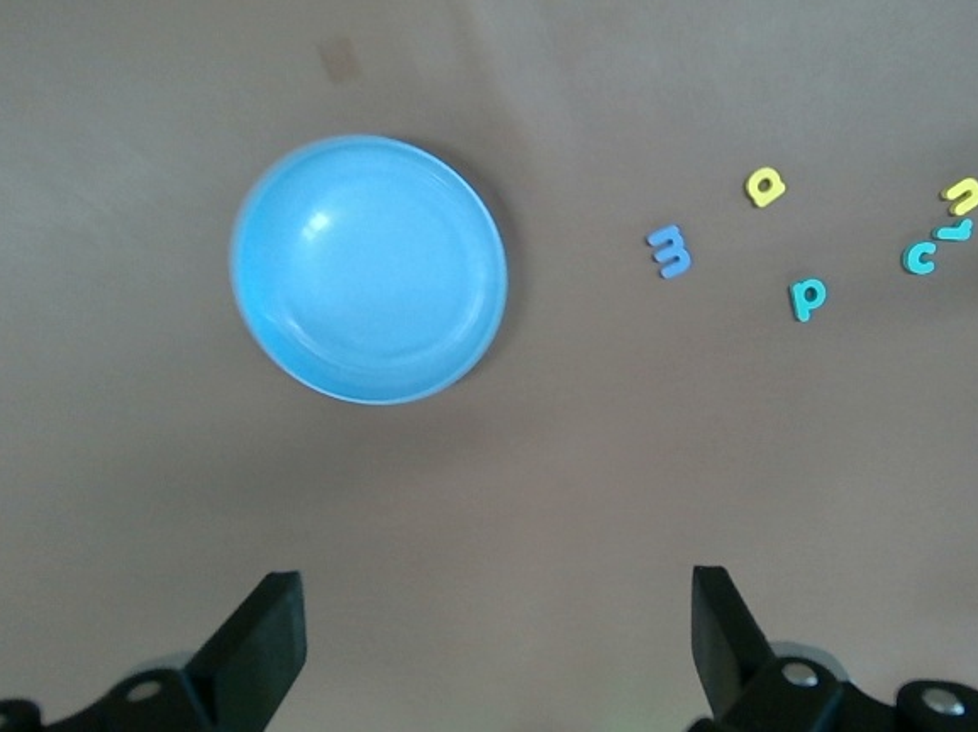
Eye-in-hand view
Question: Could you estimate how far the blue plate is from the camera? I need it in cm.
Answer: 49.7 cm.

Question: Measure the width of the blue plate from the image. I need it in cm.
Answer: 20.1 cm.

